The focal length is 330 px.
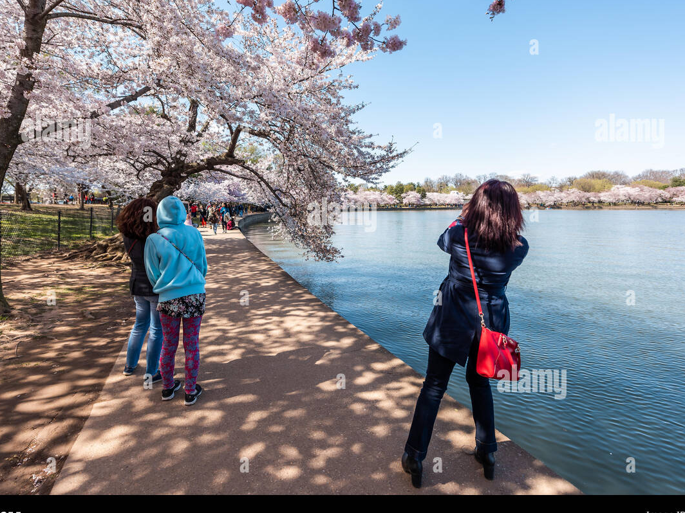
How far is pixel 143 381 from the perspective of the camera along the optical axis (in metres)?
3.81

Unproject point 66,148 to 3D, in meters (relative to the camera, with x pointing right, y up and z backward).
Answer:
(-8.76, 3.47, -10.45)

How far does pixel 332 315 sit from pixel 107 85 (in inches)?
325

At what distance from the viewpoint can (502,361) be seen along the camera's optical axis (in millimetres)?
2154

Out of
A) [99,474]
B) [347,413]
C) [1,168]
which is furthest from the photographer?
[1,168]

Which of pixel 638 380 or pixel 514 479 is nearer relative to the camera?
pixel 514 479

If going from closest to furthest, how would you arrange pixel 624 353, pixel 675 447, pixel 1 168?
pixel 675 447 < pixel 1 168 < pixel 624 353

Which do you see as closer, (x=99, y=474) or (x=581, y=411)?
(x=99, y=474)

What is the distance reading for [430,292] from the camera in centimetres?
1161

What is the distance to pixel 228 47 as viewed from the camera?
22.1ft

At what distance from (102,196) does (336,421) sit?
6388cm

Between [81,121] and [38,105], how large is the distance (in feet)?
2.78

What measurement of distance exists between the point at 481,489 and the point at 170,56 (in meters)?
7.83

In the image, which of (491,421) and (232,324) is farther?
(232,324)

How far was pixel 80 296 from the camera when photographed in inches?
291

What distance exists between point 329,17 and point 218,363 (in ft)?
15.2

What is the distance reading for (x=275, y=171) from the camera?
39.1 feet

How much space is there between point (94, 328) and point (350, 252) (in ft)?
54.9

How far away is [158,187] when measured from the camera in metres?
11.5

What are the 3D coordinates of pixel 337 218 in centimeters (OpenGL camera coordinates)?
(-18, 132, -1122)

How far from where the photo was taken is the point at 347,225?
170ft

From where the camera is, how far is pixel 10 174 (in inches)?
673

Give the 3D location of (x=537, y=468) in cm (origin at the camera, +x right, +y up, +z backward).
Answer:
(146, -158, -255)
